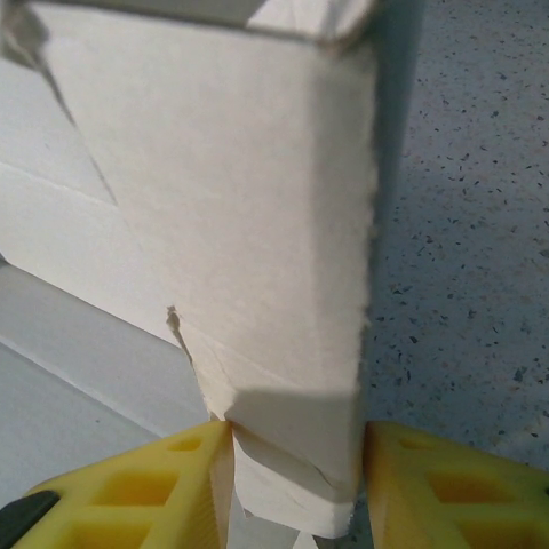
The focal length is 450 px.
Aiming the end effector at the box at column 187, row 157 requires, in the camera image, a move up.
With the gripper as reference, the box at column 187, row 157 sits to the left.
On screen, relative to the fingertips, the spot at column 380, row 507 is lower.
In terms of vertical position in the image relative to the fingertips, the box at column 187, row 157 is further up.
